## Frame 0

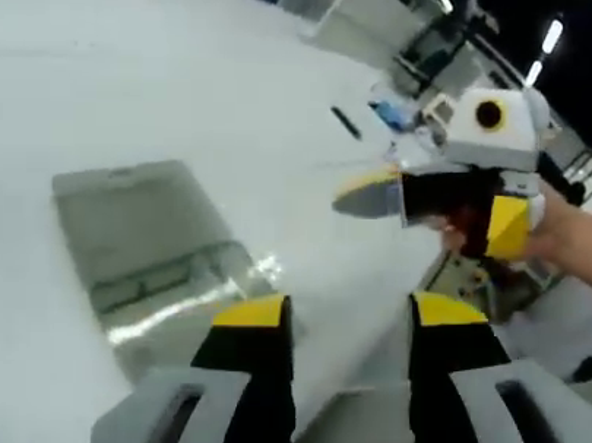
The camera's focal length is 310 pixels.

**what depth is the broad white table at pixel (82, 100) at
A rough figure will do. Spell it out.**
Thirty-two centimetres.

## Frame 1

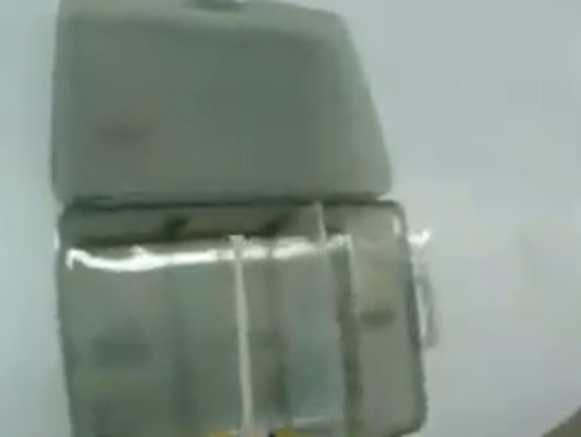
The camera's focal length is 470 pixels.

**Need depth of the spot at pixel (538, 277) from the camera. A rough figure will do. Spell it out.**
Thirty-six centimetres.

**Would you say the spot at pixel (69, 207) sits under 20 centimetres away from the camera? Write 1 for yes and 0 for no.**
1

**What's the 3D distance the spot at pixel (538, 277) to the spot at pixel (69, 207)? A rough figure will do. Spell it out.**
Thirty-six centimetres.

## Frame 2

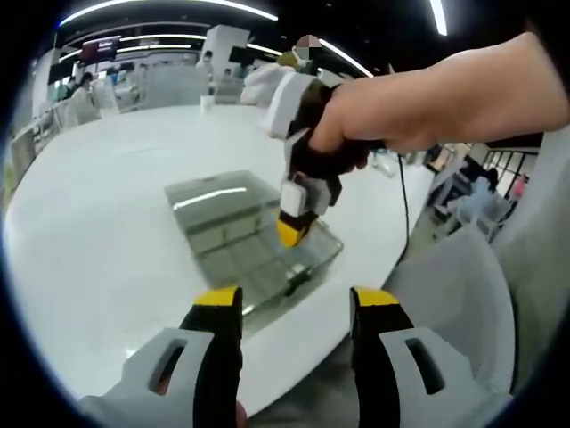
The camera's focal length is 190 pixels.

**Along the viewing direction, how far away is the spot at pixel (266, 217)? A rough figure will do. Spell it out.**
Twenty-eight centimetres.

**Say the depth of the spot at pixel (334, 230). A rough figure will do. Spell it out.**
Thirty-three centimetres.

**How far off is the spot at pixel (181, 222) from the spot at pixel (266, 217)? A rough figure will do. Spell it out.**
Twelve centimetres.

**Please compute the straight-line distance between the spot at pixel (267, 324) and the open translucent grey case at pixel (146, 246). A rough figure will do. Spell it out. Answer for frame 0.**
Twenty-one centimetres.

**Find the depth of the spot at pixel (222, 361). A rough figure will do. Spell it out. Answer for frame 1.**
Twenty-two centimetres.

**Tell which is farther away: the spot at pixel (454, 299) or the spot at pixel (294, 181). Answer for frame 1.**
The spot at pixel (454, 299).

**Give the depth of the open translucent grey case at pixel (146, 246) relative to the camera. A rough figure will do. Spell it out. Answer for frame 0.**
Twenty-six centimetres.

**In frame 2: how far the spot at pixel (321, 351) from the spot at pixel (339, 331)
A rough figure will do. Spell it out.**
Four centimetres.

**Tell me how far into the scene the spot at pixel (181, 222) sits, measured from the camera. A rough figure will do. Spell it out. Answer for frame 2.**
Twenty-one centimetres.

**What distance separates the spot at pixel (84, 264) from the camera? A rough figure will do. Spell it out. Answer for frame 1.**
Twenty centimetres.

